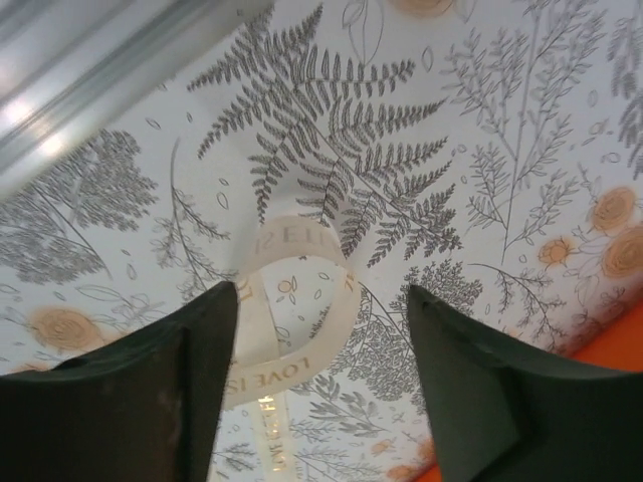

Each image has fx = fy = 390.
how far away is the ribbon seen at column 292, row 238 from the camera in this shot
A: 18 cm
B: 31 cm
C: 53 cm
A: 18 cm
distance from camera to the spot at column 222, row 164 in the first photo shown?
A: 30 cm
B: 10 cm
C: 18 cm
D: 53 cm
C: 18 cm
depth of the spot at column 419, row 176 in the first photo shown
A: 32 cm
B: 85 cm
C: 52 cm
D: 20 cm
D: 20 cm
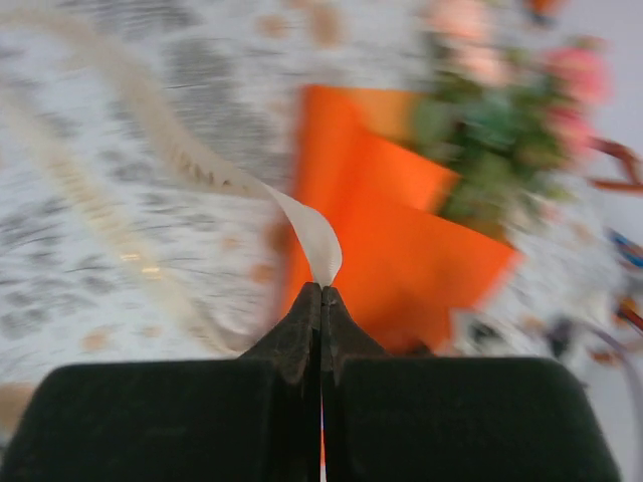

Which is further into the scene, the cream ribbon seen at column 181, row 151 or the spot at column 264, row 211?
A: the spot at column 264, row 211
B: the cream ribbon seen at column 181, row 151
A: the spot at column 264, row 211
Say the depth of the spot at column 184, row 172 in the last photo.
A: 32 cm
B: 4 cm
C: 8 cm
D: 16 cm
A: 32 cm
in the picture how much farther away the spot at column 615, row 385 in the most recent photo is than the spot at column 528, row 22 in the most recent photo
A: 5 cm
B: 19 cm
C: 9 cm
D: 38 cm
D: 38 cm
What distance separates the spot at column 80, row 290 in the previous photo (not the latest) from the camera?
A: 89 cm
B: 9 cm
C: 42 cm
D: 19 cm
D: 19 cm
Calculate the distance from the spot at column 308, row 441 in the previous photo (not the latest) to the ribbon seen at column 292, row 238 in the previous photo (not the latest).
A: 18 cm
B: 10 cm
A: 18 cm
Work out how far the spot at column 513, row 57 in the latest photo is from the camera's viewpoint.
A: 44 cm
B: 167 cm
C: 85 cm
A: 44 cm
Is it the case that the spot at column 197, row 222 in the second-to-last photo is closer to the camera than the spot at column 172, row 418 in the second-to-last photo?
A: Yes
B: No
B: No
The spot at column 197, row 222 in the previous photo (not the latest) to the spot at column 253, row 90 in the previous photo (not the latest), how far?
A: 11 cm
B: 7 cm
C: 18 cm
B: 7 cm
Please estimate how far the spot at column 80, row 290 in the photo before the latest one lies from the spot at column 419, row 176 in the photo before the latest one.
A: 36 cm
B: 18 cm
B: 18 cm
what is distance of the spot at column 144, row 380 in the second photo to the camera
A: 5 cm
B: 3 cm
B: 3 cm
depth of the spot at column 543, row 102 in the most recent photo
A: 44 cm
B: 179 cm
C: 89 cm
A: 44 cm
